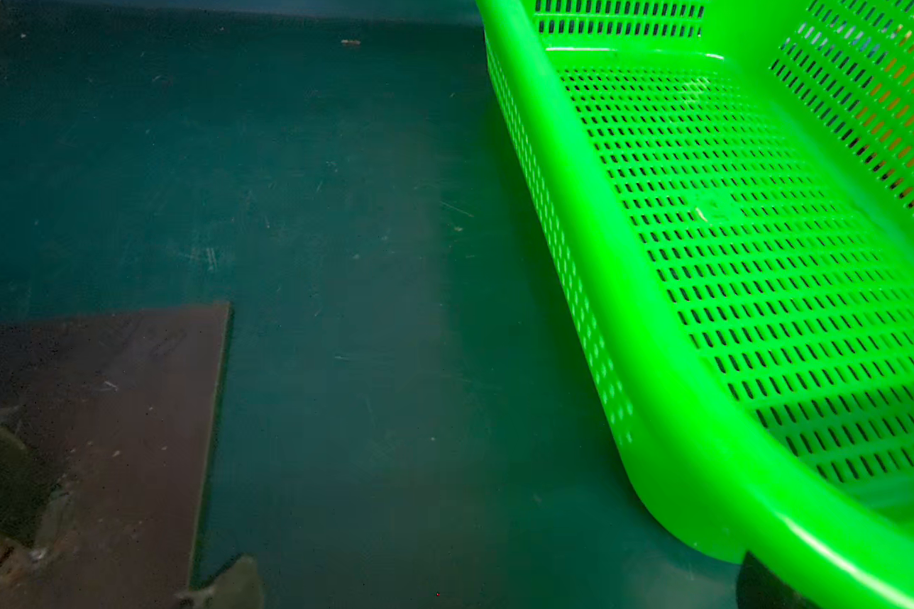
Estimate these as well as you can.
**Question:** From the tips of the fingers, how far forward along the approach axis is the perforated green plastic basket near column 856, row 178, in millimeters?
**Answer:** 232 millimeters ahead.

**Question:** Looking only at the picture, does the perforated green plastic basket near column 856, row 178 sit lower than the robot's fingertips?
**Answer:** No.

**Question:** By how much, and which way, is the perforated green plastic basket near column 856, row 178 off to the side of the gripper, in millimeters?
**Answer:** 224 millimeters right to line up with the perforated green plastic basket near column 856, row 178.

